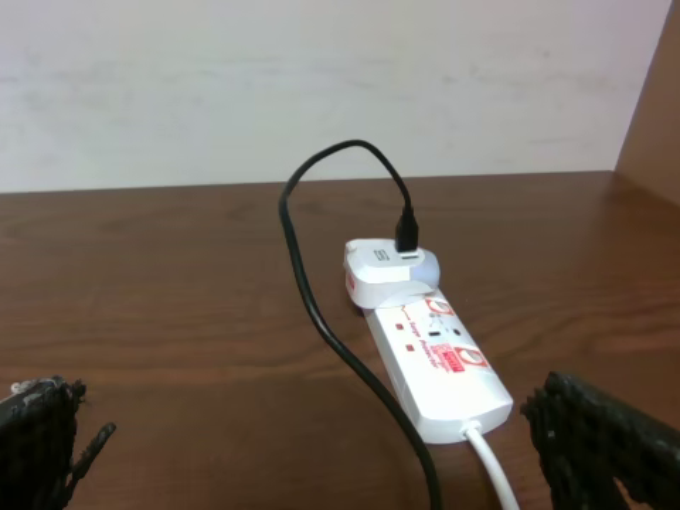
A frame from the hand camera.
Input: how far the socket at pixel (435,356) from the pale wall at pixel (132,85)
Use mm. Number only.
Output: 458
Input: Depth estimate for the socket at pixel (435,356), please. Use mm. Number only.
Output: 318
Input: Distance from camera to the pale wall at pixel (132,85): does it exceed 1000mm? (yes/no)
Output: No
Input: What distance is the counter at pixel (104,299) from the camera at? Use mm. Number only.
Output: 383
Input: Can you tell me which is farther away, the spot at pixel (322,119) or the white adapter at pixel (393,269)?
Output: spot at pixel (322,119)
